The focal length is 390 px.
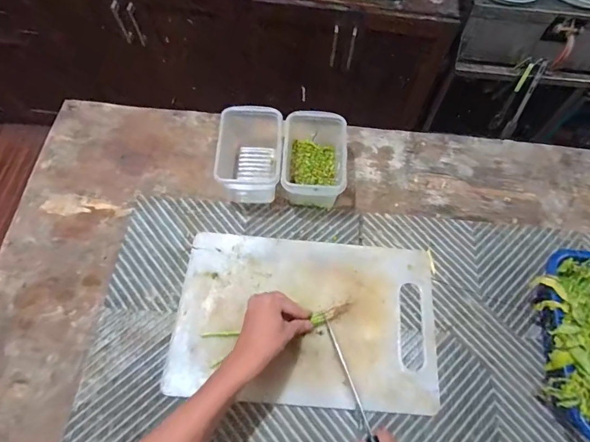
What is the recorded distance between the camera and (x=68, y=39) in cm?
126.1

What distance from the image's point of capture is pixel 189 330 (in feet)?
1.973

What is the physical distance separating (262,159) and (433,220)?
0.344 metres

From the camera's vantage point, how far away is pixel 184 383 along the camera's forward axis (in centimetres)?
56.8

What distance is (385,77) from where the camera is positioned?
123.9cm

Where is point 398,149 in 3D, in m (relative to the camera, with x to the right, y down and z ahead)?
(0.206, -0.142, 0.748)

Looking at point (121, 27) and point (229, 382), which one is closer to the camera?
point (229, 382)

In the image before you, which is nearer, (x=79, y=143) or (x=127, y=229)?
(x=127, y=229)

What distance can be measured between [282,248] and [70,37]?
3.677ft

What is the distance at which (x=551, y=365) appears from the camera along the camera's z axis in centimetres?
50.9

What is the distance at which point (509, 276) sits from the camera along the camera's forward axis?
0.635m

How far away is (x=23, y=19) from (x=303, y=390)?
4.495 ft

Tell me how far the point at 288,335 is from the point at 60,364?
342 mm

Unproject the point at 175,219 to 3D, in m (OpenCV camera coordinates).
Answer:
(-0.204, -0.003, 0.682)

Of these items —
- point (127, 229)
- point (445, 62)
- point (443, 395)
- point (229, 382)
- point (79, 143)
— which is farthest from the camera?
point (445, 62)

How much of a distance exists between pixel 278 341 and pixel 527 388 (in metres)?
0.376

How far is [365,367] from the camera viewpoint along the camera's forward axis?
57.9cm

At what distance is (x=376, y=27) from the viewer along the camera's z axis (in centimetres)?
113.9

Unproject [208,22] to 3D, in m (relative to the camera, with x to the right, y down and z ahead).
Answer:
(-0.278, -0.651, 1.251)

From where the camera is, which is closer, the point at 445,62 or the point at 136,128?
the point at 136,128

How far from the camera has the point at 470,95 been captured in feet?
4.192

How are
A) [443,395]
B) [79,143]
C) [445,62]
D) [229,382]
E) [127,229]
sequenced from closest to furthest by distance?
[229,382] → [443,395] → [127,229] → [79,143] → [445,62]

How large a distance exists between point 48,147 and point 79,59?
72.9 centimetres
